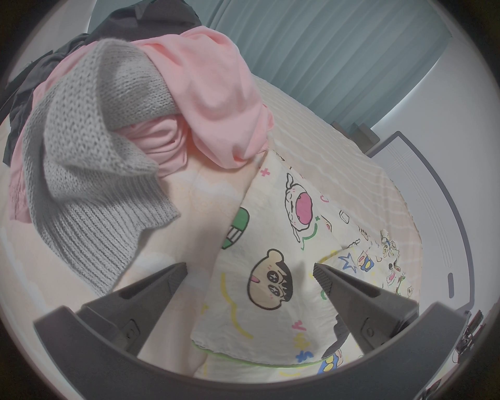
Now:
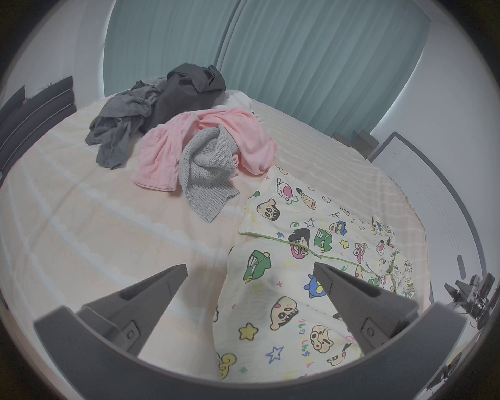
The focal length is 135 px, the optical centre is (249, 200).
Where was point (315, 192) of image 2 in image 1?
[329, 204]
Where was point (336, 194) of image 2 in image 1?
[348, 202]
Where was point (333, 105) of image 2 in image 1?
[336, 91]
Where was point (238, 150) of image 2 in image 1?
[175, 107]
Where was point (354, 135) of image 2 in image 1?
[354, 127]
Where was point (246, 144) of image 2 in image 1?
[199, 93]
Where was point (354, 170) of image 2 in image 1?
[357, 167]
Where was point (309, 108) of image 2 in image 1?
[309, 91]
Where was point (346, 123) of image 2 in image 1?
[347, 113]
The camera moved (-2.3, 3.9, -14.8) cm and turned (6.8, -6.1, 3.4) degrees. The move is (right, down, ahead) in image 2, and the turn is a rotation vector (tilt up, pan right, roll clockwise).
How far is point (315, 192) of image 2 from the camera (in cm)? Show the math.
Same point in image 1: (329, 204)
Lens distortion: too large to triangulate
Estimated depth ≈ 31.9 cm
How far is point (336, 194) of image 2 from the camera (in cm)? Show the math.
Same point in image 1: (348, 202)
Lens distortion: too large to triangulate
Estimated depth ≈ 38.2 cm
